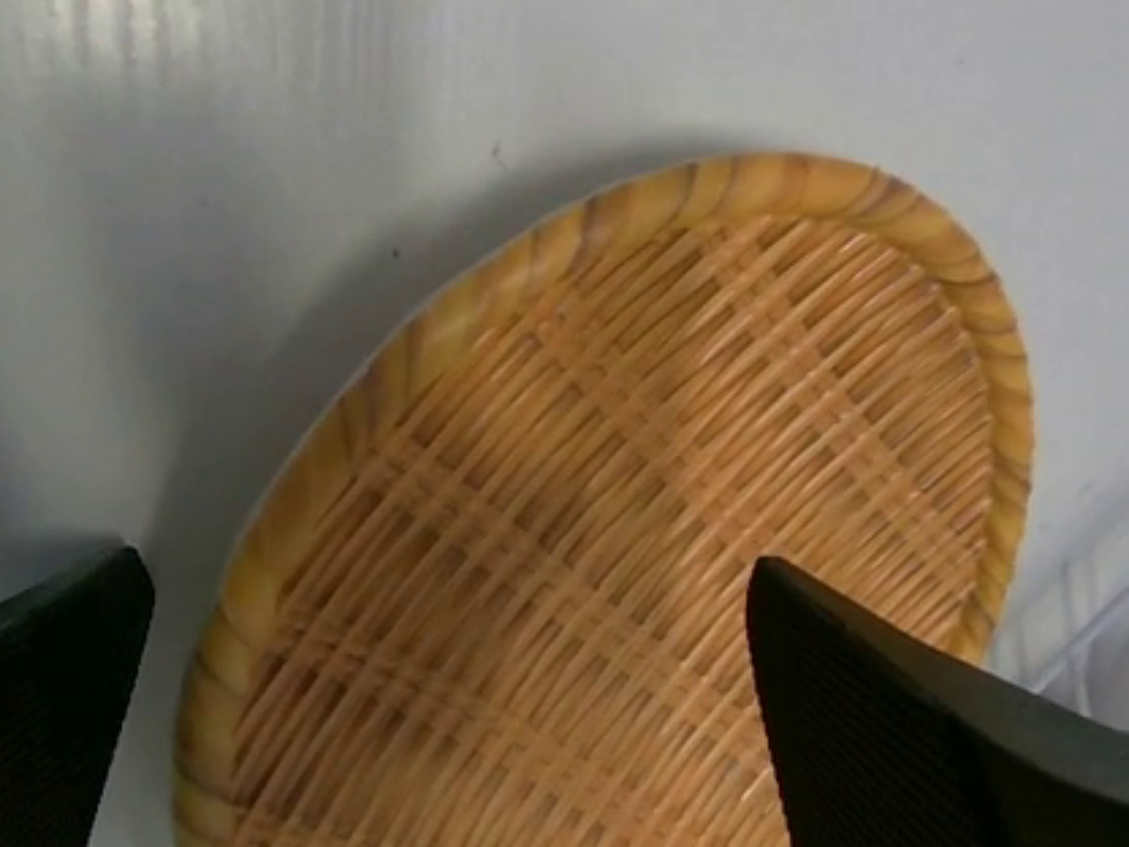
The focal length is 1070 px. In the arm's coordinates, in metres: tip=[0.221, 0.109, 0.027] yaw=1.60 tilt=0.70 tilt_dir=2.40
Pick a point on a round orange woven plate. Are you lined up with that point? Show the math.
Round orange woven plate: at (481, 829)
Going straight down, the gripper lands at: (420, 549)
Gap right in the picture ≈ 0.013 m
Gap up in the picture ≈ -0.061 m
Picture right, in the arm's axes = (cos(yaw), sin(yaw)) = (cos(1.60), sin(1.60)) = (-0.029, 1.000)
Picture up, in the arm's axes = (-sin(yaw), cos(yaw)) = (-1.000, -0.029)
Move = gap right × picture right + gap up × picture up = 0.013 × (-0.029, 1.000) + (-0.061) × (-1.000, -0.029) = (0.061, 0.015) m
Target = tip + move = (0.221, 0.109) + (0.061, 0.015) = (0.282, 0.124) m
Distance to move = √(0.061² + 0.015²) = 0.063 m
Lined up (within 0.02 m)? 0.063 ≥ 0.02, so no
